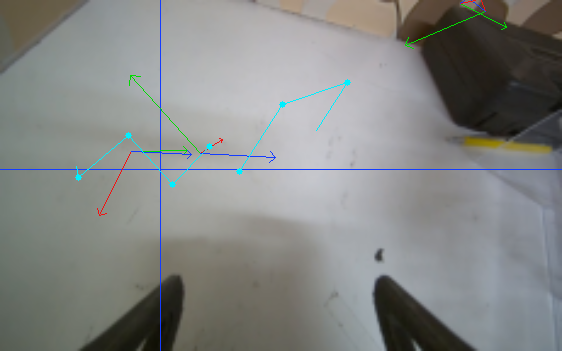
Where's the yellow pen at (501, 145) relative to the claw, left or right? right
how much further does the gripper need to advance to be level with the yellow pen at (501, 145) 6.8 in
